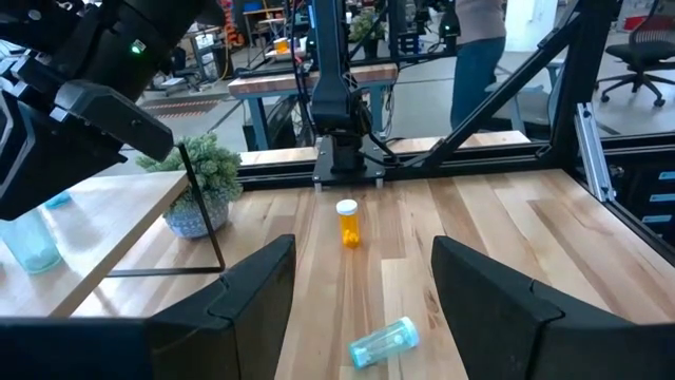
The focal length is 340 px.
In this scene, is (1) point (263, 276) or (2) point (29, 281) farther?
(2) point (29, 281)

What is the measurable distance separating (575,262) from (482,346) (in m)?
0.393

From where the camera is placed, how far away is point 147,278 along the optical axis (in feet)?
1.474

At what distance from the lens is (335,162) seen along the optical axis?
23.71 inches

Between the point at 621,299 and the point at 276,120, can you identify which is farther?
the point at 276,120

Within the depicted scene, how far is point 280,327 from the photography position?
8.6 centimetres

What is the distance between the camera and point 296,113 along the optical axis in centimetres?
277.4

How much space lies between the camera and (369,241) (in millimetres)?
466

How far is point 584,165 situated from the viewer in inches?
20.32

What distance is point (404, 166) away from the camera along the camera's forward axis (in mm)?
595

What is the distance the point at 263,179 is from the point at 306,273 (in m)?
0.255

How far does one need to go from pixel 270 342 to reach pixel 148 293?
0.421 meters

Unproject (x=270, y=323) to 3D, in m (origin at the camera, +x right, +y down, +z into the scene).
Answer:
(-0.016, 0.029, 0.077)

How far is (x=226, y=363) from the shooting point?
0.053 meters

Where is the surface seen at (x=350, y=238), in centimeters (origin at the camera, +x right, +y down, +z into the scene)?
(1.5, 6.0, 45.6)

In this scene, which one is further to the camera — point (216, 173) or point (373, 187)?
point (373, 187)

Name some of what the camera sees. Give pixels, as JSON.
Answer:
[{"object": "spiky green plant", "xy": [201, 174]}]

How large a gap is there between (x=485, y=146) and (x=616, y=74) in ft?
12.668
